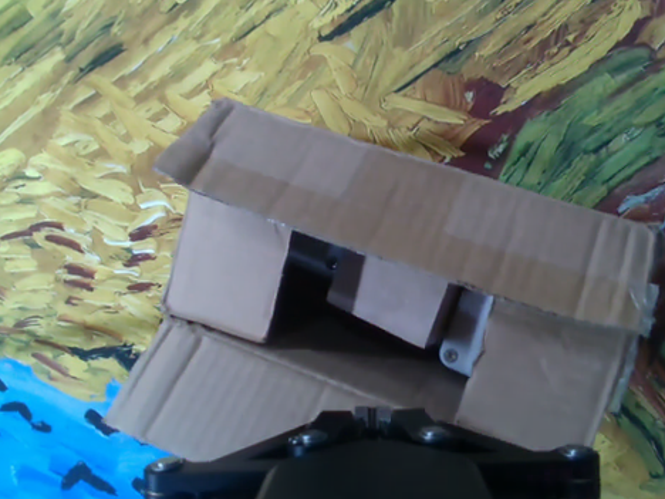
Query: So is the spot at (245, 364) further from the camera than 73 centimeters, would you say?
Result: No
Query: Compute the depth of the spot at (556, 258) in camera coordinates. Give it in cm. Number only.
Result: 24.5
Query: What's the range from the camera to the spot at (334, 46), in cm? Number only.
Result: 43.5
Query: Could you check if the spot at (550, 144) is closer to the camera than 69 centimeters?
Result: Yes
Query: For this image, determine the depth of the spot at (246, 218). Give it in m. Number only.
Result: 0.306
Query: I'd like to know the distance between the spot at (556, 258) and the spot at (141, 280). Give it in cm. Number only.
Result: 32.8
